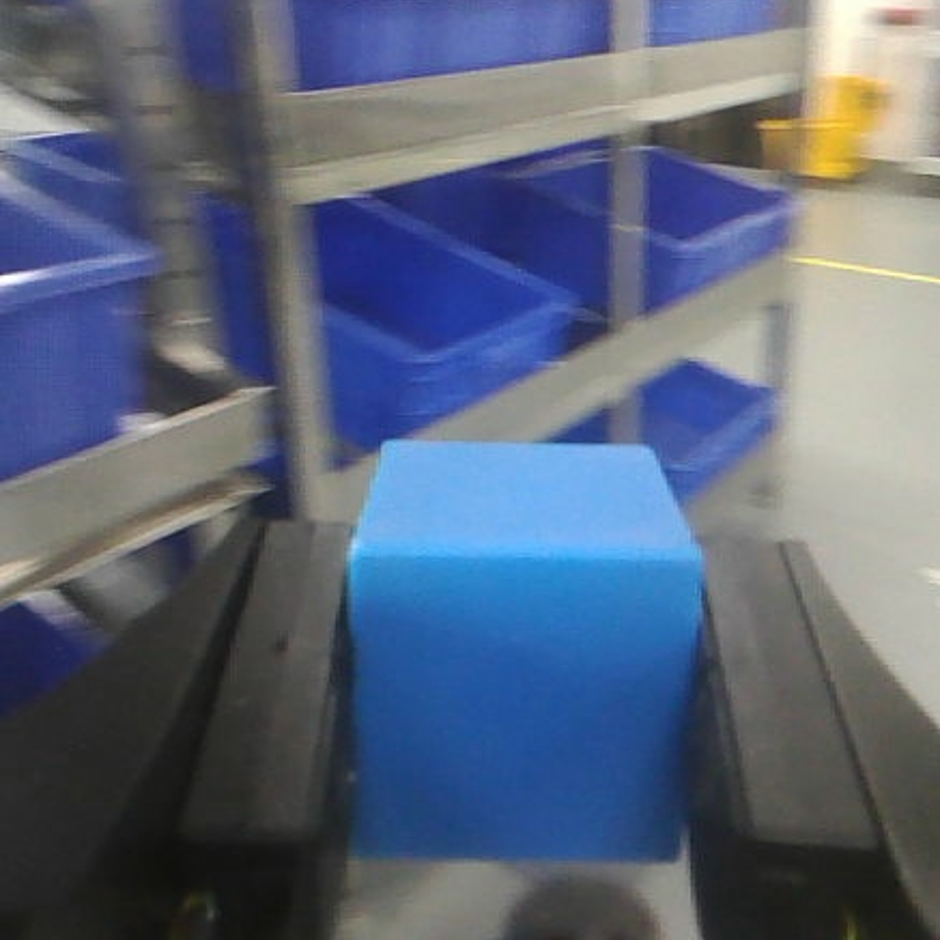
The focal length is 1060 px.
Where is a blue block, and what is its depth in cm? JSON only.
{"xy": [528, 575], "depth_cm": 9.8}
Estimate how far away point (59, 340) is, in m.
0.768
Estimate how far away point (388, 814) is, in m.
0.106
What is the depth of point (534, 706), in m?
0.102
